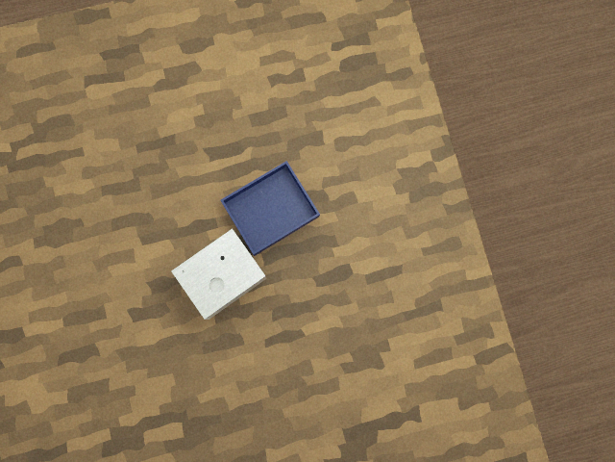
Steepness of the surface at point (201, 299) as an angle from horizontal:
0 degrees
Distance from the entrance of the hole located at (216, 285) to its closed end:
1 cm
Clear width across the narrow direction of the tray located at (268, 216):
10 cm
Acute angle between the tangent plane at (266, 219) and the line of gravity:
90 degrees
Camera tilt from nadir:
8 degrees
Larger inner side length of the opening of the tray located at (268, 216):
13 cm
